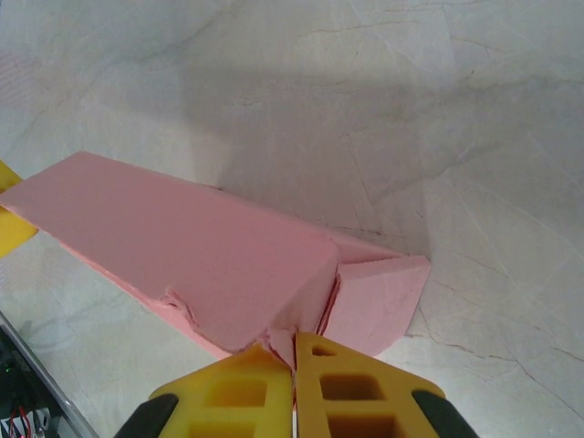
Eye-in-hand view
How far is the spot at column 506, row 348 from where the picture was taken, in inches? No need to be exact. Maybe 6 inches.
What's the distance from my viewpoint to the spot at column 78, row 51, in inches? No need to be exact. It's 15 inches away.
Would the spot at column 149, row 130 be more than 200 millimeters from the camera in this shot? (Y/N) Y
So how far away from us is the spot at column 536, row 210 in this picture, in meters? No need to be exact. Its depth is about 0.15 meters.
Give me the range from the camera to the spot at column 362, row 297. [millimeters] 117 millimeters.
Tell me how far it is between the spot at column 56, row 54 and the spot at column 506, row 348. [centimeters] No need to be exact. Around 51 centimeters.
